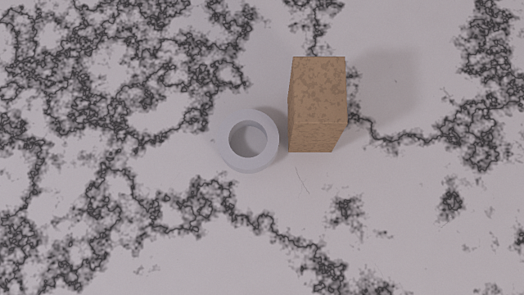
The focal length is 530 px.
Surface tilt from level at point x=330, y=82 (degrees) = 0
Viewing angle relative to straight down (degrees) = 13
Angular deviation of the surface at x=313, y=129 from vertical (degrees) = 0
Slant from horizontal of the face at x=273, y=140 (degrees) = 0
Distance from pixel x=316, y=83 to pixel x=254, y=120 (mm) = 86
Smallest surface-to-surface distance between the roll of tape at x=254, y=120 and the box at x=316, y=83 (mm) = 8
